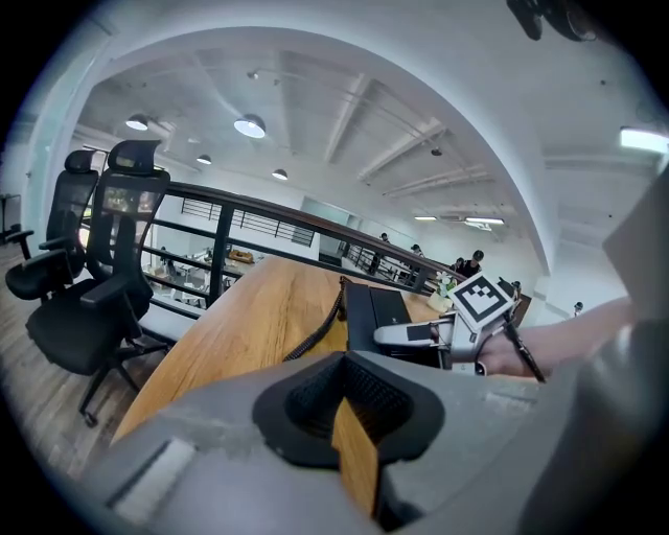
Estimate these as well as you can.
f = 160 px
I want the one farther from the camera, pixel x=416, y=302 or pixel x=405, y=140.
pixel x=405, y=140

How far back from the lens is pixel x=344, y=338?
about 12.2 in

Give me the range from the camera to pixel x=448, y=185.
about 141.4 in

